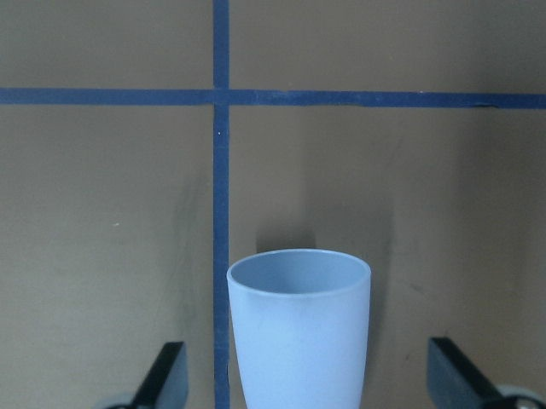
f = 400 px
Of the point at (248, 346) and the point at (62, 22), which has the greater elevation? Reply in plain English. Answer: The point at (248, 346) is higher.
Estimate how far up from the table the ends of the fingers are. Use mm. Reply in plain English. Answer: The drop is 98 mm.
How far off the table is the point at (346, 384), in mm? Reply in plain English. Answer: Its height is 60 mm.
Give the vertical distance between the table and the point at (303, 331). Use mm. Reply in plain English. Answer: Its height is 71 mm.
